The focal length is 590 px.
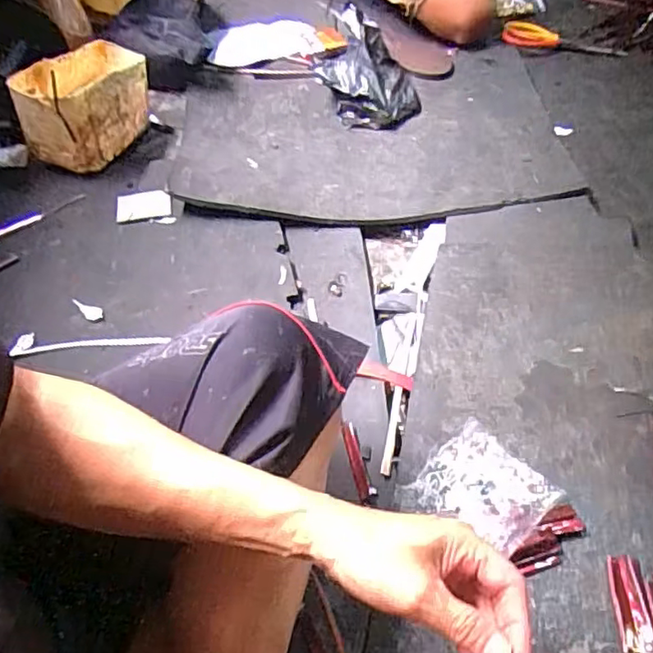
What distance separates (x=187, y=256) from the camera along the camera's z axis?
0.79 metres

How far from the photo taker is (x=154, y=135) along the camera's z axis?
95.5 cm

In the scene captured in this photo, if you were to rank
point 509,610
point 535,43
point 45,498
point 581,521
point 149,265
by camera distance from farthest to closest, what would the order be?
point 535,43
point 149,265
point 581,521
point 45,498
point 509,610

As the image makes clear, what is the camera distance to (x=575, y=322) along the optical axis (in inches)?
26.97

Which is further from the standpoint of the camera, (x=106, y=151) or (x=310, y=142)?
(x=310, y=142)

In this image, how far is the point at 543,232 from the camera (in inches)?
30.31

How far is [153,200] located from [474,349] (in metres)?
0.47

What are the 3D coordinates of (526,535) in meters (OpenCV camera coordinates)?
(0.187, 0.195, 0.535)

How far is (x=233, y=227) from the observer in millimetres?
821

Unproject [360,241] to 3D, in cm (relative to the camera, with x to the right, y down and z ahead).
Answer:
(4.9, -11.6, 80.9)

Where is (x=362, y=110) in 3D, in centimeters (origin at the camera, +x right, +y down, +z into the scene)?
(6.2, -35.5, 98.3)

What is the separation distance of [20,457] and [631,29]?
4.134ft

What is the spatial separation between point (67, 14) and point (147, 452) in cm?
89.6

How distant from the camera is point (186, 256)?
78.6cm

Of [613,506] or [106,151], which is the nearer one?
[613,506]

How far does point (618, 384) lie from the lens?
0.64 meters

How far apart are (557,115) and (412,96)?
0.801 ft

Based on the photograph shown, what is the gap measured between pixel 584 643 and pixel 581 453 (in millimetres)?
182

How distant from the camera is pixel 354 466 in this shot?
610mm

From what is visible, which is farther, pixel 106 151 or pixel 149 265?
pixel 106 151

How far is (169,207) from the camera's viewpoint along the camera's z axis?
827 millimetres

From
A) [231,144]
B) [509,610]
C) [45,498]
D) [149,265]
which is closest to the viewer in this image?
[509,610]

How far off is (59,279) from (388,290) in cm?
40.7
